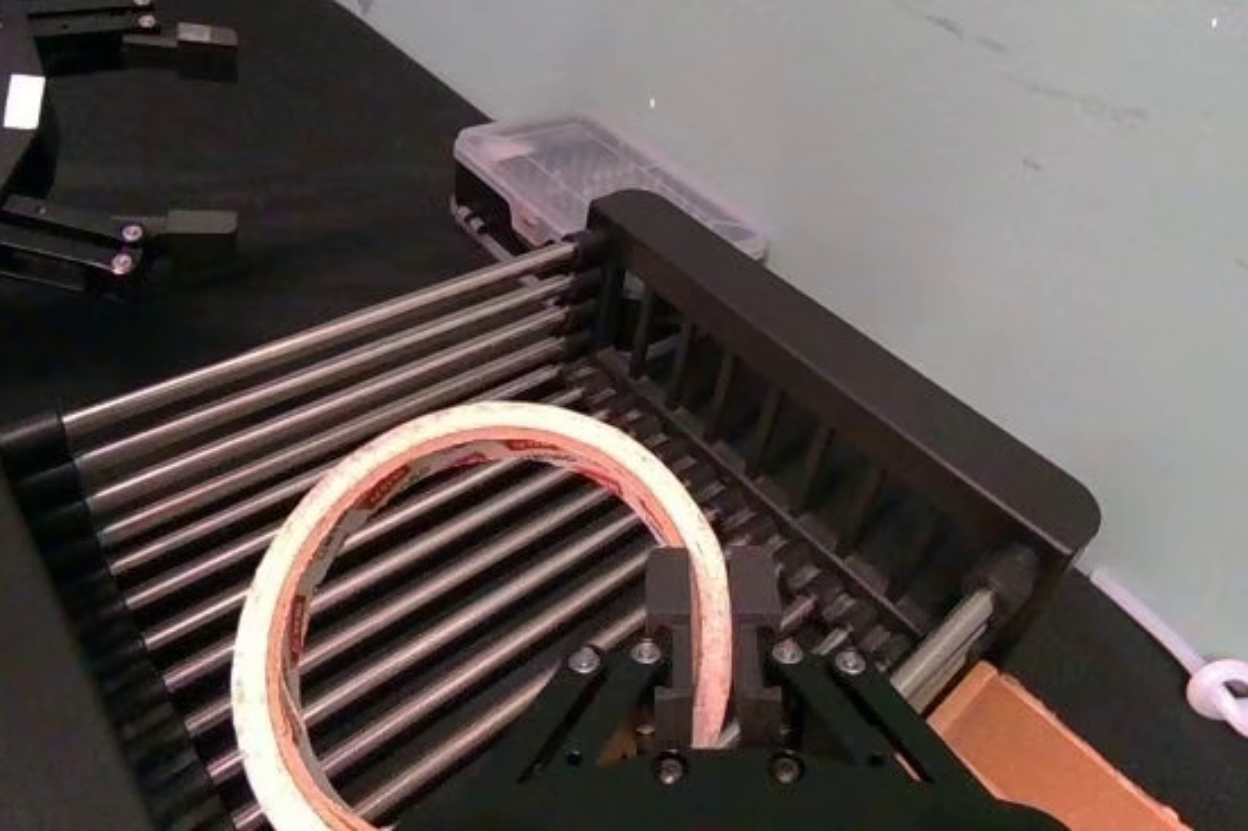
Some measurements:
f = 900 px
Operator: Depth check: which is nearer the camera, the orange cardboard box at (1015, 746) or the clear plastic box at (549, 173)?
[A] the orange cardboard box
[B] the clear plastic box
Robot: [A] the orange cardboard box
